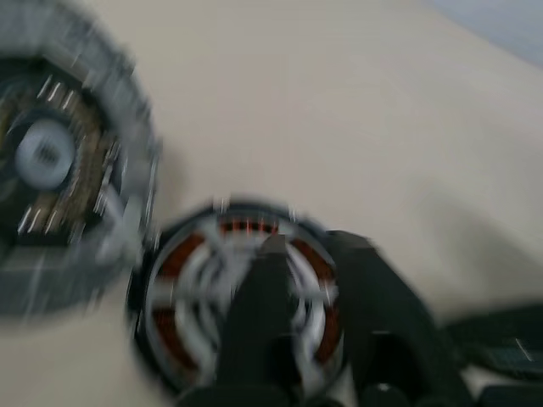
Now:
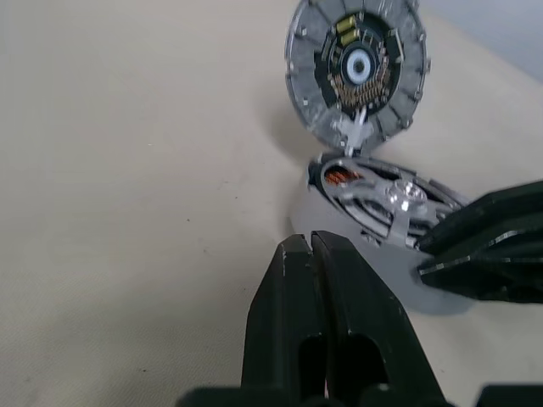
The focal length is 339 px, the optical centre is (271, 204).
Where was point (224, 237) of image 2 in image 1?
out of view
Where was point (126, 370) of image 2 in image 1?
out of view
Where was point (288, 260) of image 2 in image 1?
on the gripper
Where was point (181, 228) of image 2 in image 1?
out of view
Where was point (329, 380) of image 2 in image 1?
on the gripper
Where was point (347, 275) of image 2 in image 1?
on the gripper
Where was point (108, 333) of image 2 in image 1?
out of view
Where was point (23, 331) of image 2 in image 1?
out of view
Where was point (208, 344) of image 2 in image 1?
out of view
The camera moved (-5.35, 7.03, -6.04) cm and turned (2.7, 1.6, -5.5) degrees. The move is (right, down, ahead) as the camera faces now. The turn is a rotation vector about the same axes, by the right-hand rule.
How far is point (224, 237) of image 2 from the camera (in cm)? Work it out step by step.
In image 1: out of view, so can't triangulate
Depth by eye: about 16.4 cm
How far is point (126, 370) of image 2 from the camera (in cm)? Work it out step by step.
In image 1: out of view, so can't triangulate
Depth by eye: about 11.6 cm
